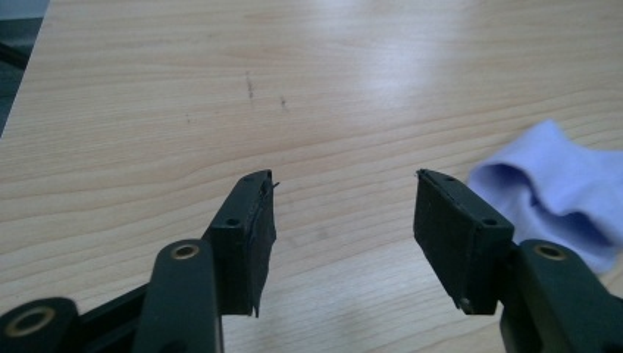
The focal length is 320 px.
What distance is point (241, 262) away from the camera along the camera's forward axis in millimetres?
72

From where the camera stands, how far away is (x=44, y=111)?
204 mm

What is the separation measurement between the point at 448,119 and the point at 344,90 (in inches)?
3.04

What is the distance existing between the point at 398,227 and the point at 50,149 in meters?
0.206

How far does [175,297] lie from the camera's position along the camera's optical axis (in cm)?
5.5

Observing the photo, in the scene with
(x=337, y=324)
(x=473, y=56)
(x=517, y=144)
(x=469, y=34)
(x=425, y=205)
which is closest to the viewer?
(x=425, y=205)

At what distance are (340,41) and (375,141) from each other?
0.114 meters

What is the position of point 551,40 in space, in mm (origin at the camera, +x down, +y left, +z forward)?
(-129, -228, 300)

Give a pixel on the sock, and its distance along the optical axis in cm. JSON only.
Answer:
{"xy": [559, 191], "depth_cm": 17.2}

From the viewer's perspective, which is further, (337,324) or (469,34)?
(469,34)

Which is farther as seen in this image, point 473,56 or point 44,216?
point 473,56

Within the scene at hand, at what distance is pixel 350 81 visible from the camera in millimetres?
243

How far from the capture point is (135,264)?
0.495 ft

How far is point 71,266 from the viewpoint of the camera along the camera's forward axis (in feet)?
0.485

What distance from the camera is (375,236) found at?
0.553 feet

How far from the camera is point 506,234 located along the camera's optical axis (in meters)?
0.069

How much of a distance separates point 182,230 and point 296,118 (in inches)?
3.99

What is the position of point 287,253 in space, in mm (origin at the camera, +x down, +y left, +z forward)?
(38, 12, 159)
